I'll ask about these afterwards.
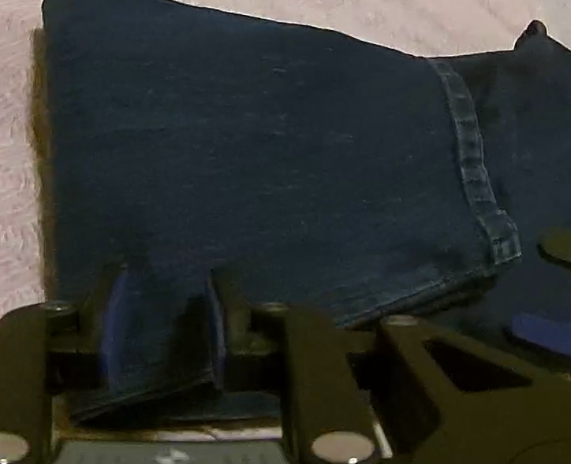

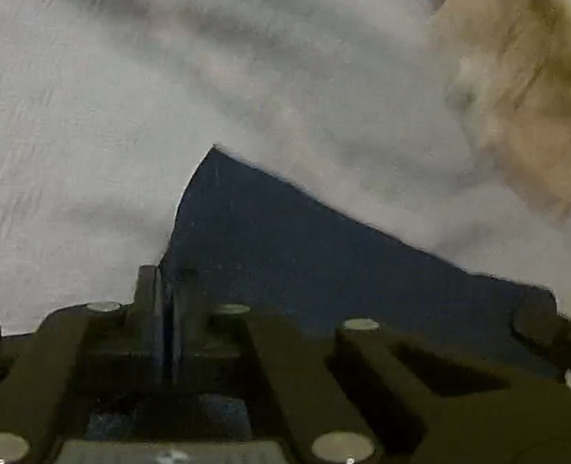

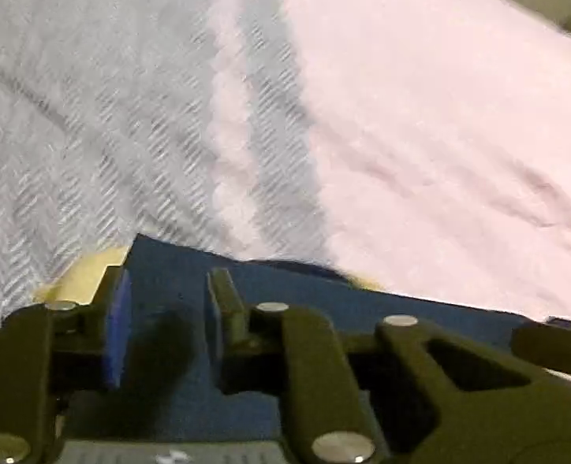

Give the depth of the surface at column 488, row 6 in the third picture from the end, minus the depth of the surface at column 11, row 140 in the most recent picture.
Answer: 7.7 centimetres
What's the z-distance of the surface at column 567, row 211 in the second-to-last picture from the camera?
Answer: 64.9 centimetres
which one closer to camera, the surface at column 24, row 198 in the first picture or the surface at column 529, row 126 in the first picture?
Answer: the surface at column 24, row 198 in the first picture
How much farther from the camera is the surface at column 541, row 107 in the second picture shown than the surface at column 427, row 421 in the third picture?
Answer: 59.9 centimetres
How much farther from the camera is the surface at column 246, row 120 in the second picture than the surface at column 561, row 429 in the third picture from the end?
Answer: 26.6 centimetres
